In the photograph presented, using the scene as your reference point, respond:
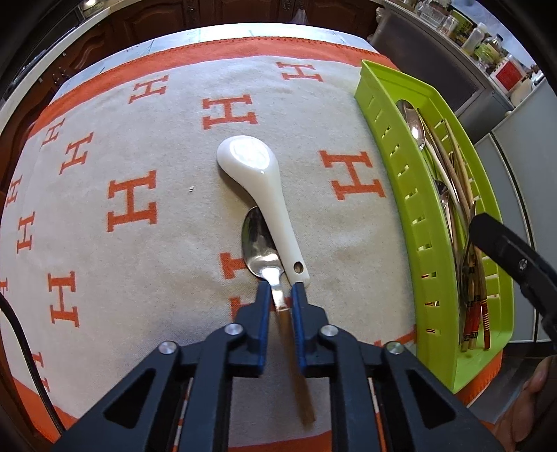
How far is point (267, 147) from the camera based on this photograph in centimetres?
14.8

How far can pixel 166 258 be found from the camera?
128 mm

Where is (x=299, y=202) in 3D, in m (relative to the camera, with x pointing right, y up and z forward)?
(0.016, 0.023, 0.149)

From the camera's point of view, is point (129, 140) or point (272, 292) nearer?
point (272, 292)

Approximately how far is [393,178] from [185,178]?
0.168m

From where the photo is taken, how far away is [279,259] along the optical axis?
0.433ft

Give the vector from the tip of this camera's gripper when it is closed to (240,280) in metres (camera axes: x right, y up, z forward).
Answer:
(-0.022, 0.007, 0.000)

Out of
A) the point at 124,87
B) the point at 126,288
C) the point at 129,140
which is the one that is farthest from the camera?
the point at 124,87

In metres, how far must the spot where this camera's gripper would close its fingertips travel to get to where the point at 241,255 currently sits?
0.032

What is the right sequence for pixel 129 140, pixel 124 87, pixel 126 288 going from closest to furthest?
pixel 126 288
pixel 129 140
pixel 124 87

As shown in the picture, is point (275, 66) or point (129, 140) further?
point (275, 66)

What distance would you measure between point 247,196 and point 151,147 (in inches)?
3.91

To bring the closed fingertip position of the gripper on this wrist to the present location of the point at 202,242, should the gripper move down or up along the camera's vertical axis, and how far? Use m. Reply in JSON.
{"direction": "up", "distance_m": 0.031}

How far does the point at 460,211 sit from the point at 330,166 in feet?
0.446

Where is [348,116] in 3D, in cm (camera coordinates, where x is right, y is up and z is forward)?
(7.1, 11.9, 18.2)

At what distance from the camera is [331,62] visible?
213 mm

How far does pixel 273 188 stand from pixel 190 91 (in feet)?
0.506

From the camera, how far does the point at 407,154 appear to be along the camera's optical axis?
0.133 metres

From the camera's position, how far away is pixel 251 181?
131 mm

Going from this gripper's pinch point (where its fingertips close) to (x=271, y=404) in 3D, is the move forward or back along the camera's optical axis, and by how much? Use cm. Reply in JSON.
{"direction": "back", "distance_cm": 2.1}

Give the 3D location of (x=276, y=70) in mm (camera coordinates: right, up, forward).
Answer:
(-1, 192, 193)

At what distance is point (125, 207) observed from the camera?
0.134 m

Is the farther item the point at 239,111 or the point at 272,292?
the point at 239,111

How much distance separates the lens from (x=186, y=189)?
14.3cm

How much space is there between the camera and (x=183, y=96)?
6.64 inches

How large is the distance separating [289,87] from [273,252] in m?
0.174

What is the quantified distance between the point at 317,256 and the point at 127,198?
0.492 feet
